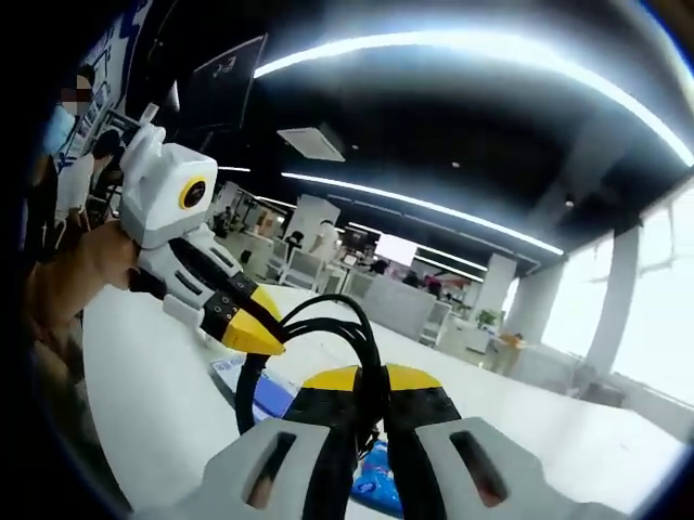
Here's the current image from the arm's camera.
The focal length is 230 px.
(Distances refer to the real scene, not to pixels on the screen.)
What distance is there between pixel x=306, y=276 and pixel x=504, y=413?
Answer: The distance is about 108.5 inches.
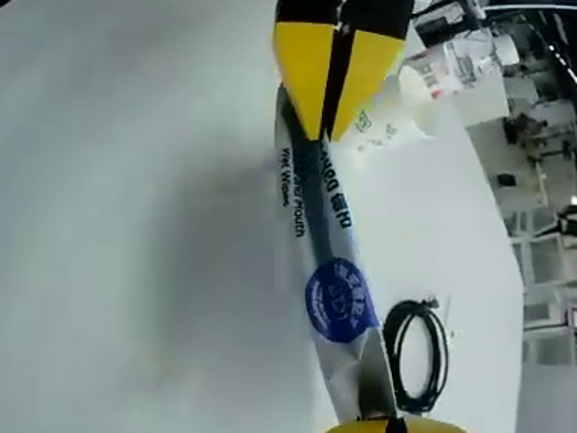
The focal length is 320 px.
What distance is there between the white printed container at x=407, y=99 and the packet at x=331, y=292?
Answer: The distance is about 7.8 inches.
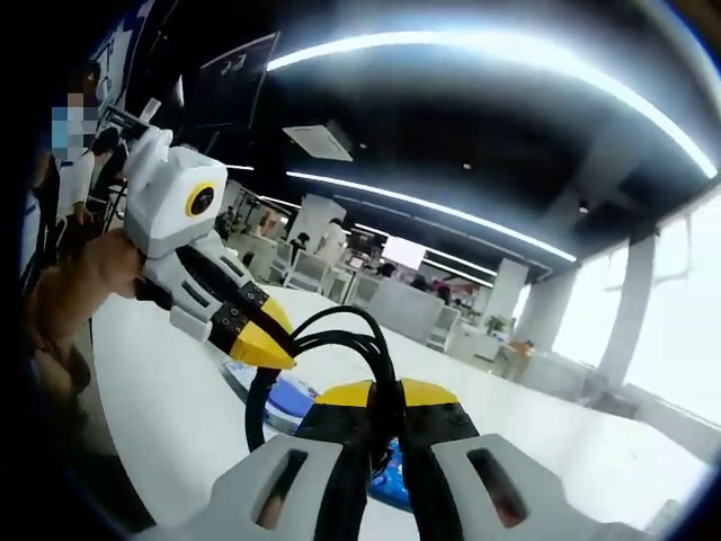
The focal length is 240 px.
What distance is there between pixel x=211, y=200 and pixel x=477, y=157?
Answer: The distance is about 121.8 inches.
